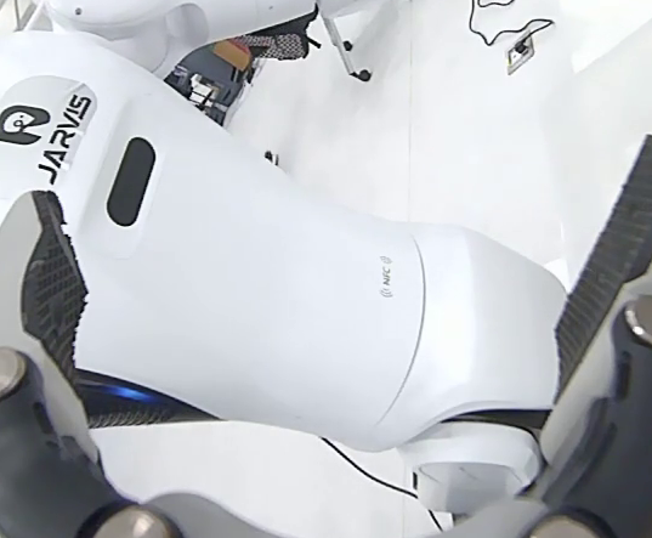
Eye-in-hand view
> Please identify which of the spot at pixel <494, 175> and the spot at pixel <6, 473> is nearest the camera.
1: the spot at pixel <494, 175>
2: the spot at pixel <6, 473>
2: the spot at pixel <6, 473>
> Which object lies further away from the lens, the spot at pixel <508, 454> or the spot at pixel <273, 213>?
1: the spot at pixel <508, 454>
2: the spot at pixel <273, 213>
1: the spot at pixel <508, 454>
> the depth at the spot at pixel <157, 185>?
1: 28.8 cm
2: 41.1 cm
2: 41.1 cm
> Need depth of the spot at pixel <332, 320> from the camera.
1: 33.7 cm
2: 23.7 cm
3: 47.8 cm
3: 47.8 cm
